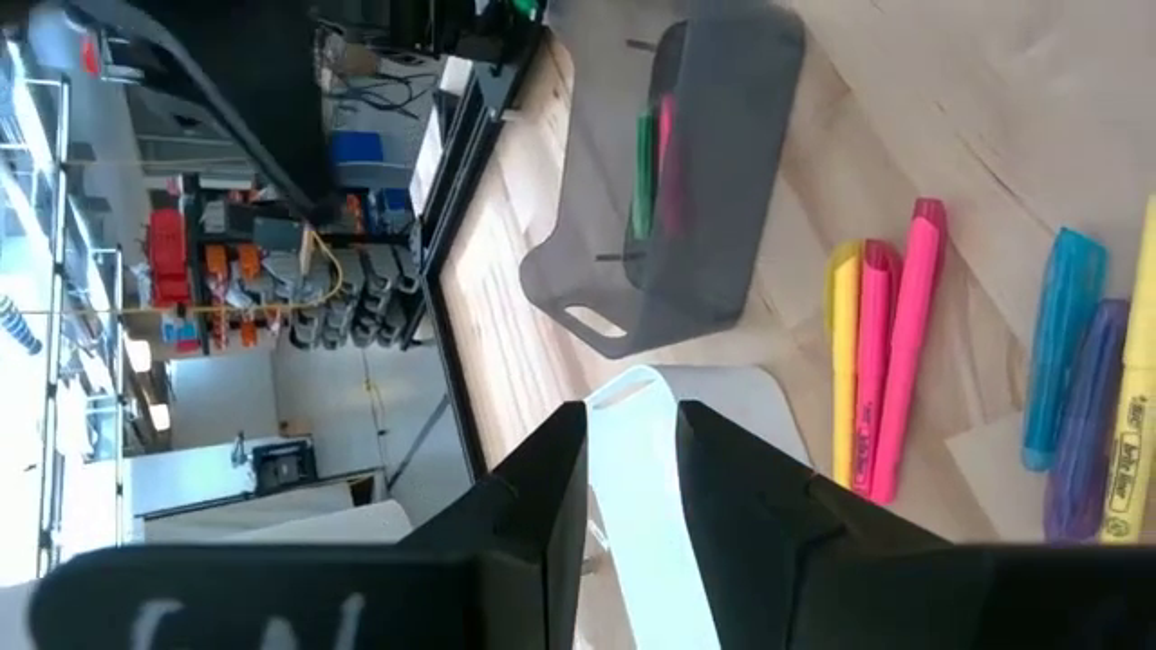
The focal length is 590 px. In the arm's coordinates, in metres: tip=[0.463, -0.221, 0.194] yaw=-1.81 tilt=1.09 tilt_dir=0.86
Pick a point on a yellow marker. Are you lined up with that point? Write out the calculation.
Yellow marker: at (1122, 526)
Where the gripper would land, going straight down: (1071, 400)
Error right in the picture ≈ 0.011 m
Error up in the picture ≈ -0.042 m
Picture right, in the arm's axes = (cos(yaw), sin(yaw)) = (cos(-1.81), sin(-1.81)) = (-0.237, -0.972)
Picture up, in the arm's axes = (-sin(yaw), cos(yaw)) = (0.972, -0.237)
Move = error right × picture right + error up × picture up = 0.011 × (-0.237, -0.972) + (-0.042) × (0.972, -0.237) = (-0.043, -0.001) m
Goal = tip + move = (0.463, -0.221) + (-0.043, -0.001) = (0.420, -0.222) m
Length of the move = √((-0.043)² + (-0.001)²) = 0.043 m
Lined up (within 0.02 m)? 0.043 ≥ 0.02, so no
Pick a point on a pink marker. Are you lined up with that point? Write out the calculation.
Pink marker: at (929, 222)
Where the gripper would land, going straight down: (1071, 400)
Error right in the picture ≈ -0.036 m
Error up in the picture ≈ 0.069 m
Picture right, in the arm's axes = (cos(yaw), sin(yaw)) = (cos(-1.81), sin(-1.81)) = (-0.237, -0.972)
Picture up, in the arm's axes = (-sin(yaw), cos(yaw)) = (0.972, -0.237)
Move = error right × picture right + error up × picture up = -0.036 × (-0.237, -0.972) + 0.069 × (0.972, -0.237) = (0.076, 0.019) m
Goal = tip + move = (0.463, -0.221) + (0.076, 0.019) = (0.539, -0.202) m
Length of the move = √(0.076² + 0.019²) = 0.078 m
Lined up (within 0.02 m)? 0.078 ≥ 0.02, so no
